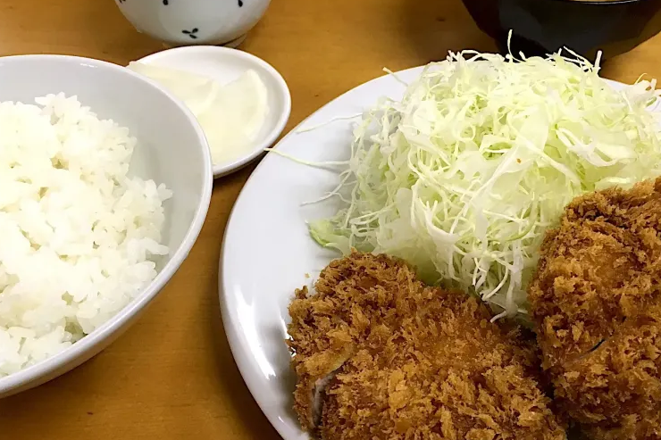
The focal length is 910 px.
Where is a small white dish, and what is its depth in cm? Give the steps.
Location: (224, 74)
Edges: (176, 47), (278, 135)
Size in pixels = √((278 − 176)² + (135 − 47)²) = 135 px
Actual size ≈ 6.7 cm
Depth = focal length × actual size ÷ size in pixels = 910 × 6.7 ÷ 135 = 45.2 cm
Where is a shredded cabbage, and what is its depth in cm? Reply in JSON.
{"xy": [492, 167], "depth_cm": 36.8}
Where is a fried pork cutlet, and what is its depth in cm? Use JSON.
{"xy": [645, 320], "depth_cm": 30.4}
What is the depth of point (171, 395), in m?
0.344
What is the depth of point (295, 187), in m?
0.388
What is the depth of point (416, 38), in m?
0.492
